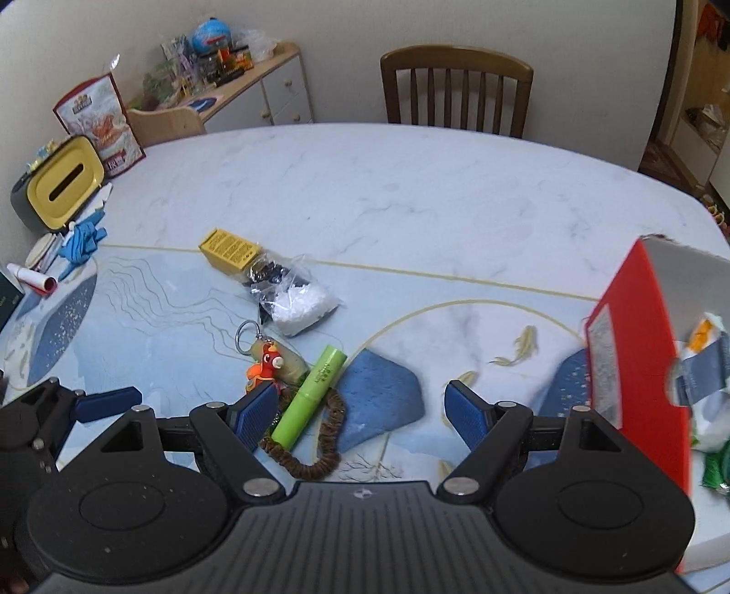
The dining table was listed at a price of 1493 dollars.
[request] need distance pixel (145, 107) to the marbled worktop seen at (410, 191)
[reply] approximately 75 centimeters
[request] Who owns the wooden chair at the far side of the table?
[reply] I can't tell from the photo who owns the chair.
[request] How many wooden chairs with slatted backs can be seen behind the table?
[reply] There is one slatted wooden chair behind the table.
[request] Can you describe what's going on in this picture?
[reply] A black gripper with two blue-padded fingers is held over a marble-patterned table with several small things on it, including a green tube, a yellow box and a clear plastic bag. A red and white box stands on the right, and a chair and a cabinet with assorted items are in the background.
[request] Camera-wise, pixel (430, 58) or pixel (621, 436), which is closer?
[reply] pixel (621, 436)
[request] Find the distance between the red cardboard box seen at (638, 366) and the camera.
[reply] approximately 16 centimeters
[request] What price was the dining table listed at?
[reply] The dining table was listed at 1493 dollars.
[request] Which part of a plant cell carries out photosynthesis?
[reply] The chloroplast.
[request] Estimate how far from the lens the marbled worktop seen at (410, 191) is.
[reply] approximately 38 centimeters
